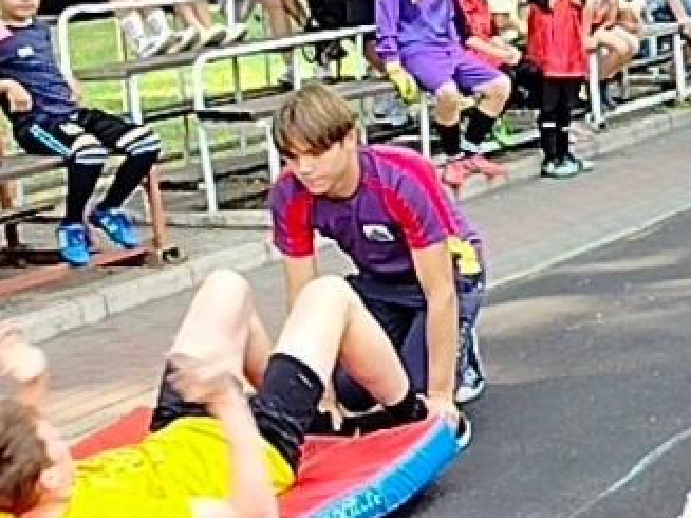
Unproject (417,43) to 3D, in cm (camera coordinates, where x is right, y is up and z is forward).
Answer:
(42, 125, 1072)

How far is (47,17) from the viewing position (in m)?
10.1

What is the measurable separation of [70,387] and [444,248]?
86.7 inches

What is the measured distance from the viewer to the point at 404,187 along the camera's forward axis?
600 centimetres

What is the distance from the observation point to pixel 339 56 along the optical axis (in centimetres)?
1253

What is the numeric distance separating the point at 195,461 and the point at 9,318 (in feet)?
11.8

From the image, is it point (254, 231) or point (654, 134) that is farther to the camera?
point (654, 134)

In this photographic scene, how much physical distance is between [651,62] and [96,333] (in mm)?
7492

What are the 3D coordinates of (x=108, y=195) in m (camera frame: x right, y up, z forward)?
(-1.18, 0.31, 9.37)

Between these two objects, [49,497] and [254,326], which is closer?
[49,497]

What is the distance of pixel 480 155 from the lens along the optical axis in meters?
11.7

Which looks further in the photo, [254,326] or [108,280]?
[108,280]

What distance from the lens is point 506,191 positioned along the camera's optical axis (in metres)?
11.4

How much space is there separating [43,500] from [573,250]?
5.26m

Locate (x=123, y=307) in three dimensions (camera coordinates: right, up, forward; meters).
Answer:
(-1.05, -0.23, 8.89)

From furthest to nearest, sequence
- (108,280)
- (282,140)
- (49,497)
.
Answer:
(108,280) → (282,140) → (49,497)

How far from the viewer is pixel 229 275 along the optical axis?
5855mm

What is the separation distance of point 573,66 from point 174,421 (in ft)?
22.2

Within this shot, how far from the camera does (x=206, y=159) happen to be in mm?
10439

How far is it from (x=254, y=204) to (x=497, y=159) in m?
1.89

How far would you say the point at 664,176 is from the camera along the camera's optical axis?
1148cm

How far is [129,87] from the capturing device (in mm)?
9999

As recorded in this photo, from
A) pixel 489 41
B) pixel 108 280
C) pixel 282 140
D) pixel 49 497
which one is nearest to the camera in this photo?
pixel 49 497
